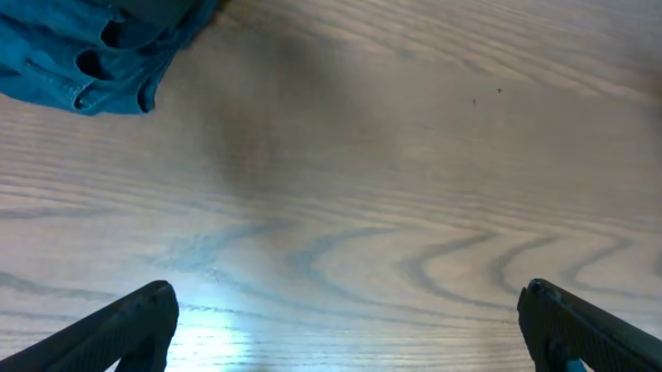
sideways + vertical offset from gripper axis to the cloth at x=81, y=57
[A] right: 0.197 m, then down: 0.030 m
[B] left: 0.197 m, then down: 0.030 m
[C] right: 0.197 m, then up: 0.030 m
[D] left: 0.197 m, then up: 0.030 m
D
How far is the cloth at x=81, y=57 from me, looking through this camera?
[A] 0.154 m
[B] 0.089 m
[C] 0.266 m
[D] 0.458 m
C
